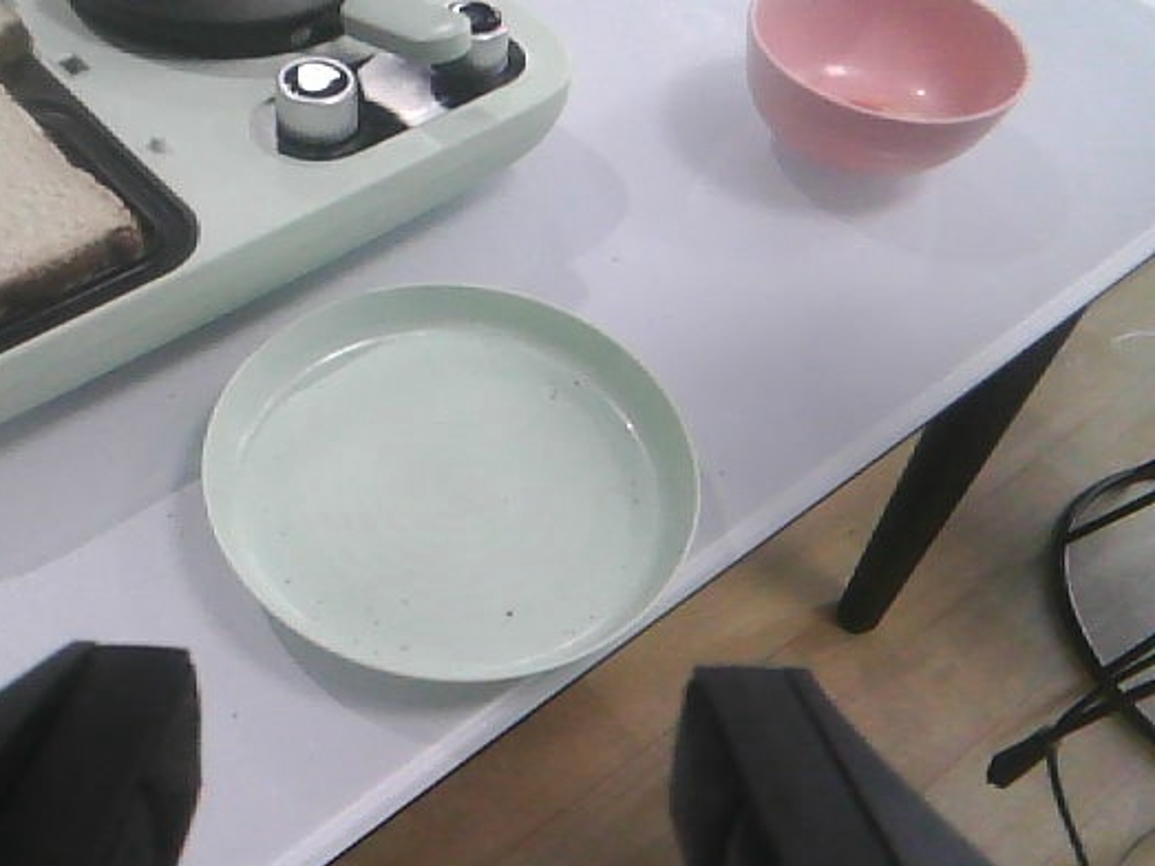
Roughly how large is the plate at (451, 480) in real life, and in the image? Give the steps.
Actual span ≈ 18.2 cm
Edge pixels: (204, 483), (696, 483)
Apparent span = 696 - 204 = 492 px
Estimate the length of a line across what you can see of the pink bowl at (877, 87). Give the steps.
Actual span ≈ 12.7 cm
Edge pixels: (751, 87), (1023, 87)
Apparent span = 1023 - 751 = 272 px
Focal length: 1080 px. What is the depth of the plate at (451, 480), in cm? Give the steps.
Distance from the camera = focal length * actual span / apparent span = 1080 * 18.2 / 492 = 40.0 cm
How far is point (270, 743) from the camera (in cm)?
35.6
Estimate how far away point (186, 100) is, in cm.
45.5
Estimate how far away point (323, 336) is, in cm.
44.4
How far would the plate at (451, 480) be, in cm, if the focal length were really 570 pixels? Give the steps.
Distance from the camera = focal length * actual span / apparent span = 570 * 18.2 / 492 = 21.1 cm
